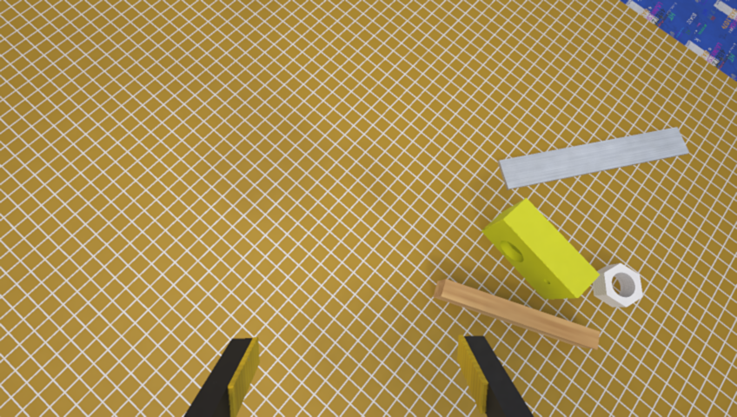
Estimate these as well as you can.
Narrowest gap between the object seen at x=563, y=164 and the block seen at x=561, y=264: 2 centimetres
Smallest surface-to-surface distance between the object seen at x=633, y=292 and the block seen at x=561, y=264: 2 centimetres
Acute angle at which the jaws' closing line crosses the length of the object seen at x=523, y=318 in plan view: 19 deg
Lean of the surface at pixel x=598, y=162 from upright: 90 deg
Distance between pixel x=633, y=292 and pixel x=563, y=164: 10 centimetres
